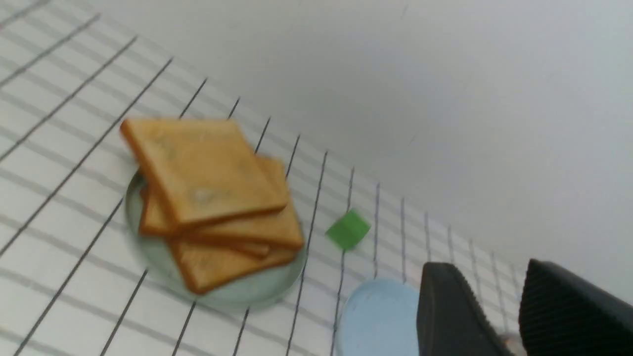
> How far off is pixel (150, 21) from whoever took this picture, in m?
0.556 metres
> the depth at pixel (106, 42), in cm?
51.0 centimetres
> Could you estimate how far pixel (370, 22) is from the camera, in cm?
52.5 centimetres
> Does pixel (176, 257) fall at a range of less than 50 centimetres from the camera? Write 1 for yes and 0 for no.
1
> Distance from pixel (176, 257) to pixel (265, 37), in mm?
302 millimetres
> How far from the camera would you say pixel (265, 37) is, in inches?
21.8 inches
